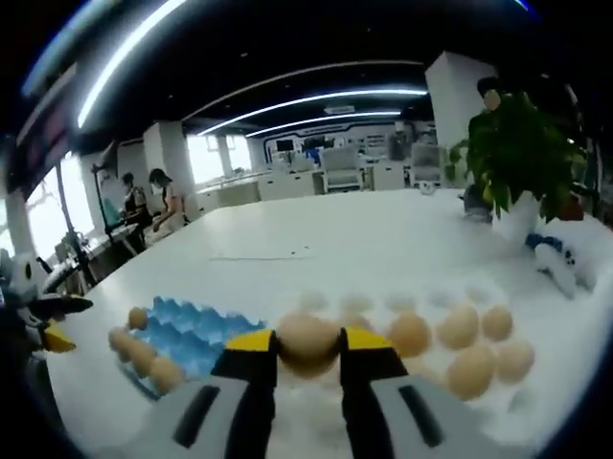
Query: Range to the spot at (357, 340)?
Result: 0.088 m
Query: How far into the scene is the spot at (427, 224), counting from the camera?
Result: 0.356 m
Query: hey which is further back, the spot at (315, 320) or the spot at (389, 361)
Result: the spot at (315, 320)
